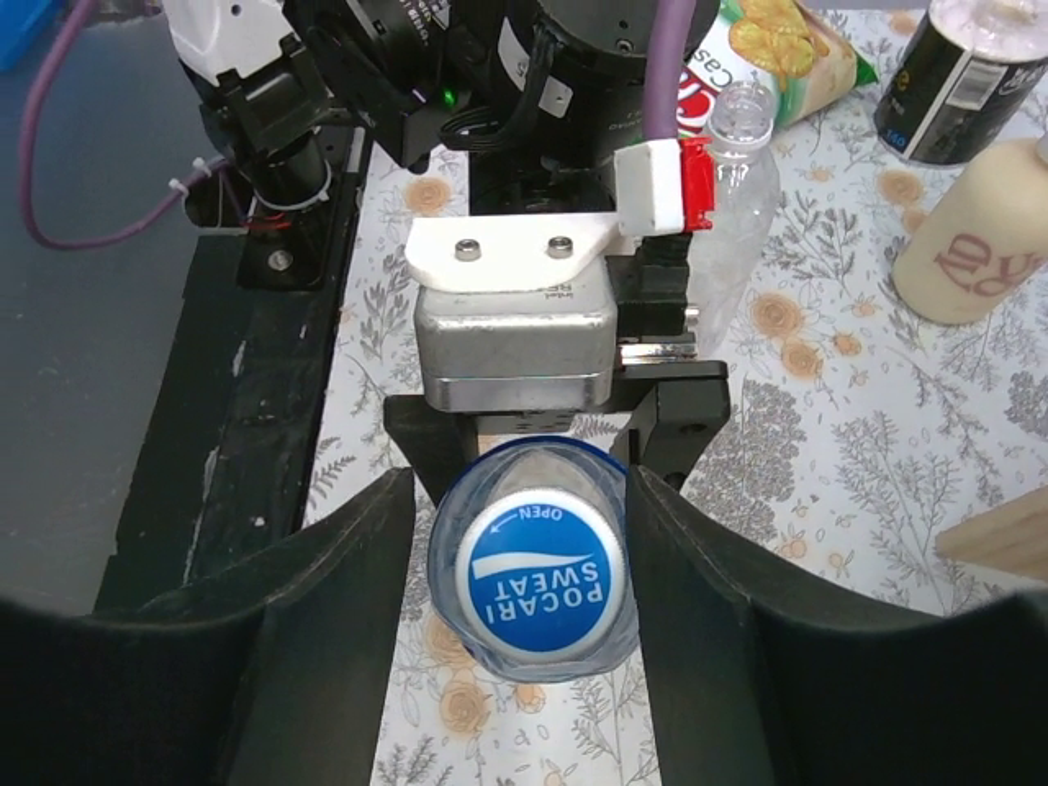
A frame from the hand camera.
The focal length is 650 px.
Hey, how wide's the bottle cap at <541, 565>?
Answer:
2.8 cm
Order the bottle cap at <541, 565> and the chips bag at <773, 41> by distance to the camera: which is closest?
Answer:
the bottle cap
